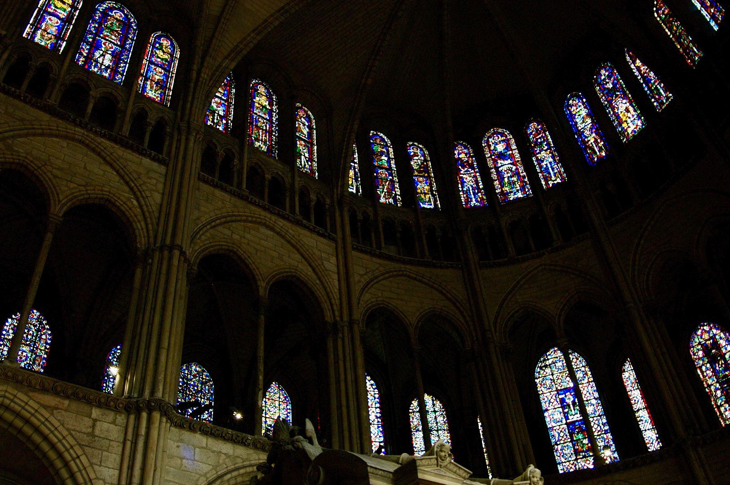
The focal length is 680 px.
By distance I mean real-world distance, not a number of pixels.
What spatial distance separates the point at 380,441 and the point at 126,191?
9.20 metres

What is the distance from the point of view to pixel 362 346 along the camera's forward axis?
52.3 ft

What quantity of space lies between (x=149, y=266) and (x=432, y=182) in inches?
422

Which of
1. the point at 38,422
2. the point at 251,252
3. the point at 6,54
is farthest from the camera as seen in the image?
the point at 251,252

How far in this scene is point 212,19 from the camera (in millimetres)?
17586

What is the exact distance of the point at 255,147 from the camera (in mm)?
17859

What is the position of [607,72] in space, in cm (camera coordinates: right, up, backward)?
(701, 490, -1998)

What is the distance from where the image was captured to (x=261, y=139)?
18.4 meters

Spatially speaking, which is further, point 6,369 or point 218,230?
point 218,230

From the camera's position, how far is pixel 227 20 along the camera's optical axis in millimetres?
17625

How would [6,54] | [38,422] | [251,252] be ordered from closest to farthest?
[38,422], [6,54], [251,252]

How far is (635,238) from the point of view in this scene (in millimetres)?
17153

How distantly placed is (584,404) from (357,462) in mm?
13755

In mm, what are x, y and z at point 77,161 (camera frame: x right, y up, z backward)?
(-5692, 1598, -13470)

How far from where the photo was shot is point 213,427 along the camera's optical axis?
12.0m

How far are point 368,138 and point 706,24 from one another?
952 cm

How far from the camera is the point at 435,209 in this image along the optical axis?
2067cm

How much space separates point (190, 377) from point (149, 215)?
5816 mm

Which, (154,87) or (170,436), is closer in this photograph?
(170,436)

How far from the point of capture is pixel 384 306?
17.3m

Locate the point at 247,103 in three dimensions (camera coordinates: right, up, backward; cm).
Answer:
(-316, 374, -1840)

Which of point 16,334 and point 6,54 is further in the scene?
point 6,54

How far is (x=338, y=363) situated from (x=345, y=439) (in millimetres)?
1849
